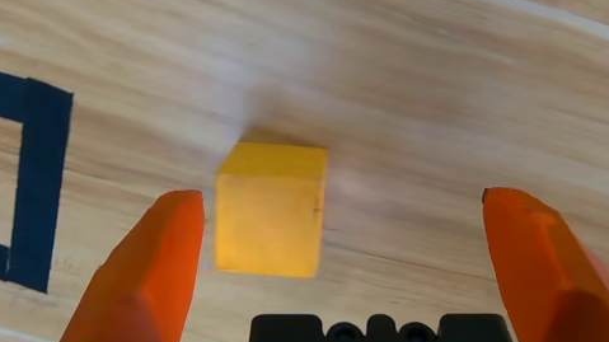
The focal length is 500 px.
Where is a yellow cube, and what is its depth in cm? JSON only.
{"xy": [268, 183], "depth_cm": 17.7}
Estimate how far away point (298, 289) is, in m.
0.24
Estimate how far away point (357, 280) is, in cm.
23.3
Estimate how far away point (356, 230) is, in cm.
22.4
